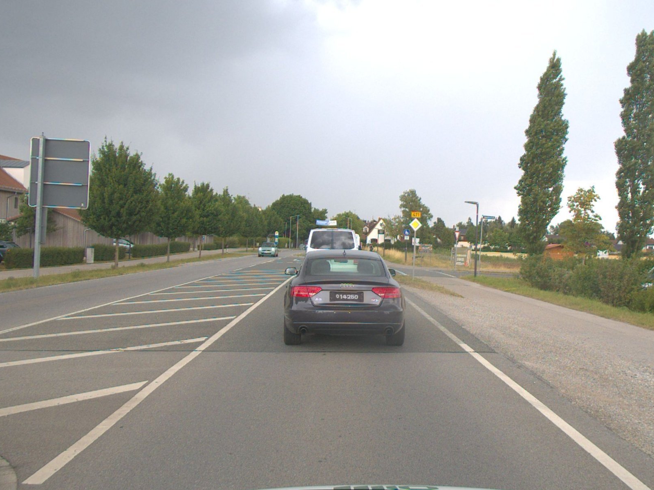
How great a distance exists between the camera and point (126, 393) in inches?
260

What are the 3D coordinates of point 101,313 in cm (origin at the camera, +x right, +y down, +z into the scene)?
(-471, 136, 1395)

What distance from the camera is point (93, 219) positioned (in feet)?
130

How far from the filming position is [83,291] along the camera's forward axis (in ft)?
64.5

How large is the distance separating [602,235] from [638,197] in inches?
655

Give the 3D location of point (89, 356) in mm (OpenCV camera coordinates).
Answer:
(-3123, 1401, 8818)

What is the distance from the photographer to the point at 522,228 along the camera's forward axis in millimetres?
48635

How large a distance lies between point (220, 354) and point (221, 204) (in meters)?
57.5

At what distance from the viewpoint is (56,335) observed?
421 inches

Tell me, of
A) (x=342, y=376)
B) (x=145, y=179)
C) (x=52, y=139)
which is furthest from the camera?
(x=145, y=179)

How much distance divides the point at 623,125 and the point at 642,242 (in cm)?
843

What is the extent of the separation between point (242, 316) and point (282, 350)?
4.43 metres

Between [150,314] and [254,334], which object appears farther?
[150,314]

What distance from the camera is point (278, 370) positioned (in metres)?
7.93

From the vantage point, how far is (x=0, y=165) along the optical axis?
246ft

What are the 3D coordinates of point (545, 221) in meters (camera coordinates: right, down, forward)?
(15.90, -1.64, 47.47)

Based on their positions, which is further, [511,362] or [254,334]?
[254,334]

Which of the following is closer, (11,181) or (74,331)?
(74,331)

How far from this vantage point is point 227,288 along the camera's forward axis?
21.6m

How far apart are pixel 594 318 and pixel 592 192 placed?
1819 centimetres

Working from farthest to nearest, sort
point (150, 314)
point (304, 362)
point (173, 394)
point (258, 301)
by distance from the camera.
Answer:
point (258, 301) > point (150, 314) > point (304, 362) > point (173, 394)

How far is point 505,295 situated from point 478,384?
1745cm

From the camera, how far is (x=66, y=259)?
47742 millimetres
